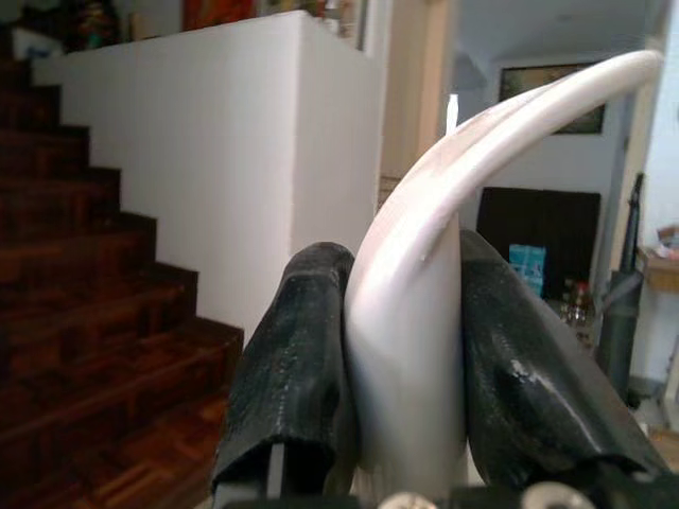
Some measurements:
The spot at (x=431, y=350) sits 0.064 m from the camera.
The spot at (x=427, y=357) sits 0.064 m from the camera.
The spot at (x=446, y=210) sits 0.062 m from the camera.
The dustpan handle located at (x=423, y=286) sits 0.063 m from the camera.
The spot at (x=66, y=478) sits 0.883 m from the camera.
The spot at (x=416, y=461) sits 0.066 m from the camera.
